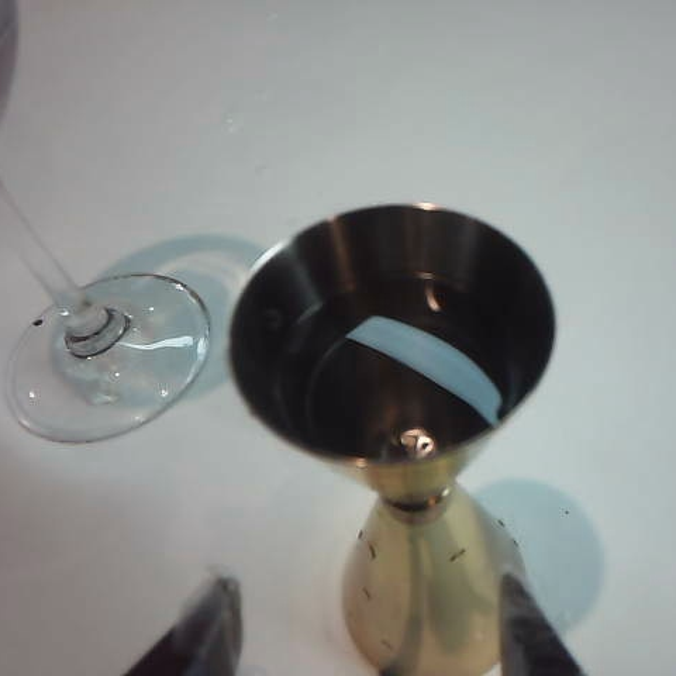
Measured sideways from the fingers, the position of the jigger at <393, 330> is 0.002 metres to the right.
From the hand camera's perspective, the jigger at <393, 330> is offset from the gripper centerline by 0.026 metres up.
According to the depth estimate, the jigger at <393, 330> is 0.108 metres from the camera.
